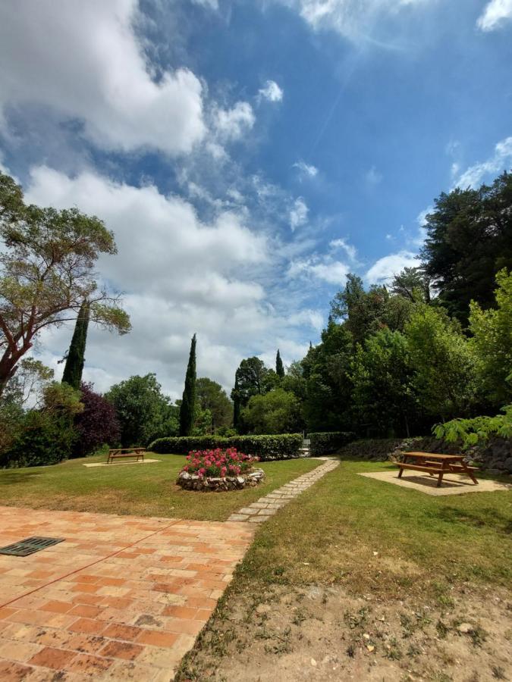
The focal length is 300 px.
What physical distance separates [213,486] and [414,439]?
11.4 meters

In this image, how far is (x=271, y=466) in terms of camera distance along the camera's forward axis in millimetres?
13719

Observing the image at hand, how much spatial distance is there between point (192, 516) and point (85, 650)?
12.8 ft

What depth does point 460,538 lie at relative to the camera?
14.2ft

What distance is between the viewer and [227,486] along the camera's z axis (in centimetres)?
841

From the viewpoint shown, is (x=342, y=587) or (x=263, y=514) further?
(x=263, y=514)

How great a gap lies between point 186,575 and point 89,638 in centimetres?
119

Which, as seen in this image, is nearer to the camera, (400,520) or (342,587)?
(342,587)

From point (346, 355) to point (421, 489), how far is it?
16.1m

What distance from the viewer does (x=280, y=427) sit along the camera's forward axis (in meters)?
31.4

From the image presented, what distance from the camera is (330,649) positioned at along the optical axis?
2.20 m

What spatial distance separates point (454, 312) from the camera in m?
22.8

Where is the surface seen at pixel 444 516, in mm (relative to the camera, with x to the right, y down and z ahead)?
(3363, 3127, 5406)

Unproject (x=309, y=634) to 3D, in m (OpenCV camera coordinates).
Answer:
(0.42, 2.29, 2.37)

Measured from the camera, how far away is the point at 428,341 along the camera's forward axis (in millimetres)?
13898

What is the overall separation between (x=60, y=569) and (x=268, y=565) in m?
2.42

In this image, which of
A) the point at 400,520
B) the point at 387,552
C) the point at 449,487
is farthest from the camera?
the point at 449,487

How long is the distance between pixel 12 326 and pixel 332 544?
1463 centimetres

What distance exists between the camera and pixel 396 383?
1741 cm

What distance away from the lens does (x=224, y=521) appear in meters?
5.46

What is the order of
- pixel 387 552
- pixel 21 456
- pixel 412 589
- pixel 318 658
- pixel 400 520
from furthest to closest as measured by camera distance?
pixel 21 456, pixel 400 520, pixel 387 552, pixel 412 589, pixel 318 658

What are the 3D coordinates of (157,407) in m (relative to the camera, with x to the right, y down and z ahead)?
(-10.22, 6.88, 31.47)

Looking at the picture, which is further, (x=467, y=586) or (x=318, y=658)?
(x=467, y=586)
